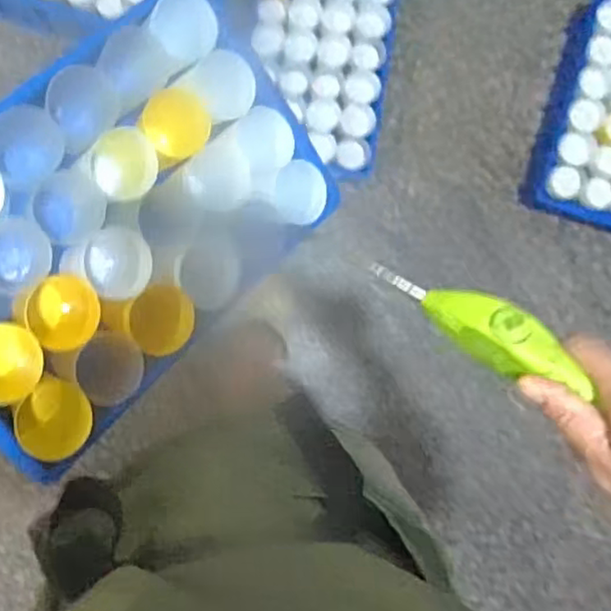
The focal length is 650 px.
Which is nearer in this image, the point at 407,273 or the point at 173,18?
the point at 173,18

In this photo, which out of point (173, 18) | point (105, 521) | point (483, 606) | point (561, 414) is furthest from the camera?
point (483, 606)

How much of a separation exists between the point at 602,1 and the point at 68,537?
1.256 m

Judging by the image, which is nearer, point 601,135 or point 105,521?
point 105,521

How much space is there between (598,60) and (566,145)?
0.160 meters

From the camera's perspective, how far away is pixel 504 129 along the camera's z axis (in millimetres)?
1331

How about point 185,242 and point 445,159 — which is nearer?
point 185,242

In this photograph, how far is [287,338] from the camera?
1.207m

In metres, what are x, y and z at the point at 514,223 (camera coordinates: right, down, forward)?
(0.376, -0.160, 1.322)

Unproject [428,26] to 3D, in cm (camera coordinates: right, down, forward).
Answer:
(22.8, -54.8, 130.7)

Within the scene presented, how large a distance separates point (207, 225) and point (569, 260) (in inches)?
36.70

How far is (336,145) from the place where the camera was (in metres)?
1.206

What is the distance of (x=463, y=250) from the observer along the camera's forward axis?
1.333 metres

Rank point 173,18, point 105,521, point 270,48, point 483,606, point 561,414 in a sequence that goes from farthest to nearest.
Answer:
point 483,606 → point 270,48 → point 173,18 → point 105,521 → point 561,414

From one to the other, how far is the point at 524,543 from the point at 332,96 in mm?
892

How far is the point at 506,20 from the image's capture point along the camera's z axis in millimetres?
1323

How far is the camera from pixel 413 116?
1.312 m

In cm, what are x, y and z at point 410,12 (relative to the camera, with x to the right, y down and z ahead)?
(19.3, -57.6, 129.8)

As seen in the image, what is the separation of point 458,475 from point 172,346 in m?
0.891

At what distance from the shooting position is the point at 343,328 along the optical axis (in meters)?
1.347

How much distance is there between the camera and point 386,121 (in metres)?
1.301

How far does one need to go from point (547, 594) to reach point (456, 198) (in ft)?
2.417

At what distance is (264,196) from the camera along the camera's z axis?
61.0 cm
